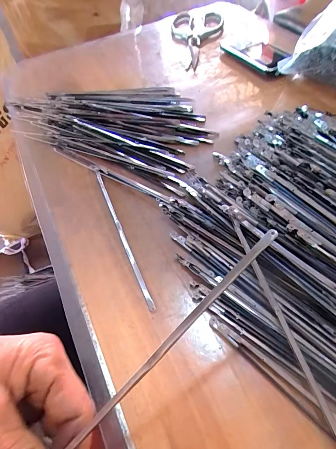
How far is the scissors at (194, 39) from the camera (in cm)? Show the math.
Edges: (187, 11), (187, 71)
Actual size across the line of sight ≈ 10.8 cm
Size in pixels = 71 - 11 = 60 px
Focal length ≈ 290 px
Distance from the camera = focal length * actual size / size in pixels = 290 * 10.8 / 60 = 52.2 cm
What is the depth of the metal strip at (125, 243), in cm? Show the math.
Edges: (95, 171), (154, 311)
Actual size across the line of sight ≈ 14.7 cm
Size in pixels = sqrt((154 - 95)^2 + (311 - 171)^2) = 152 px
Distance from the camera = focal length * actual size / size in pixels = 290 * 14.7 / 152 = 28.0 cm
